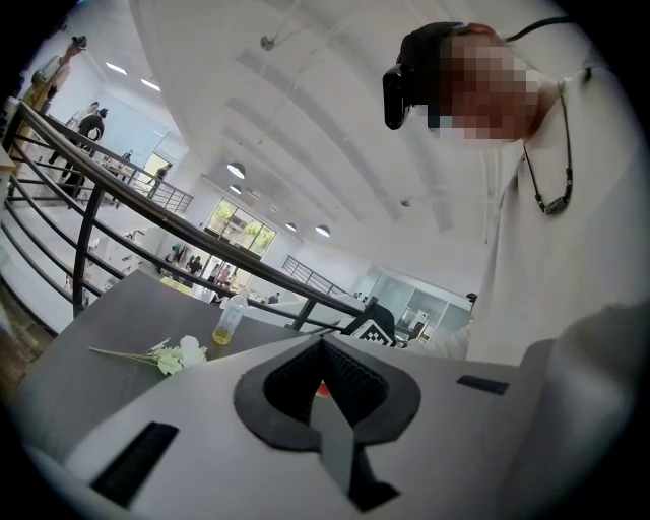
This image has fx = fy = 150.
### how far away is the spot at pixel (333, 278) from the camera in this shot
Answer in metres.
Roughly 5.602 metres.

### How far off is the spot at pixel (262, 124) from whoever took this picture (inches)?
Roughly 118.1 inches.

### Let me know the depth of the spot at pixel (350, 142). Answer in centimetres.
Roughly 277.3 centimetres.

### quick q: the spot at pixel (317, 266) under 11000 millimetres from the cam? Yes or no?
Yes.

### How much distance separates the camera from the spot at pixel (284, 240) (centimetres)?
Roughly 744.7 centimetres.

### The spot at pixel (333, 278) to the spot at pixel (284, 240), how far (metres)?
Roughly 3.365 metres.

